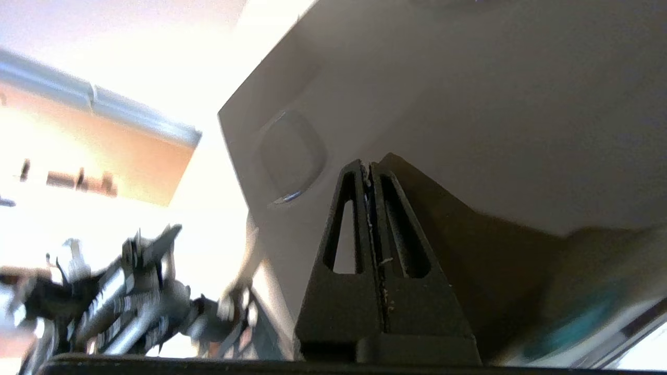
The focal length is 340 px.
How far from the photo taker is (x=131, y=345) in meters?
0.479

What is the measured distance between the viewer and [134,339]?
1.568ft

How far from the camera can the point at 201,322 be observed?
52.7cm

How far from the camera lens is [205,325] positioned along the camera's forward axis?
0.530m

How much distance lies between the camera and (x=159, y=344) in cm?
49.5

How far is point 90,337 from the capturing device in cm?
47.2

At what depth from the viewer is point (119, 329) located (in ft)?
1.559

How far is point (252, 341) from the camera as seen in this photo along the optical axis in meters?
0.571
